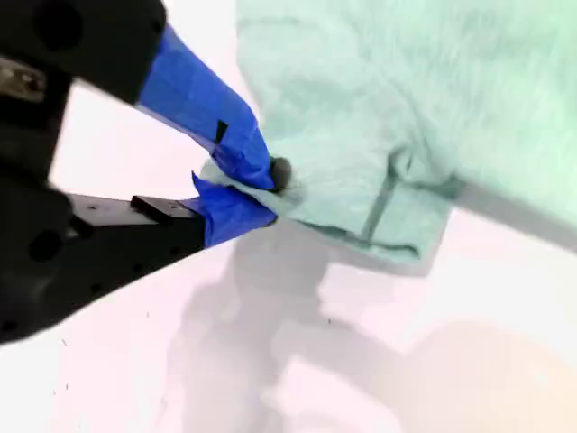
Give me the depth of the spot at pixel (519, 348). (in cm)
9.6 centimeters
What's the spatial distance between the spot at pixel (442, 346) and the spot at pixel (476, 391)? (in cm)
1.4 centimeters
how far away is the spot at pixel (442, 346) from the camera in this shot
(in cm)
10.8 centimeters
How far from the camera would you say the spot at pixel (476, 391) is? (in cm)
10.0 centimeters
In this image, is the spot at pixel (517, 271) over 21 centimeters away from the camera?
No
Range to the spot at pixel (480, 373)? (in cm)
10.0 centimeters
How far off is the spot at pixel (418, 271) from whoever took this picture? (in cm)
11.6 centimeters
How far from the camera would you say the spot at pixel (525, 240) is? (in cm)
9.9 centimeters
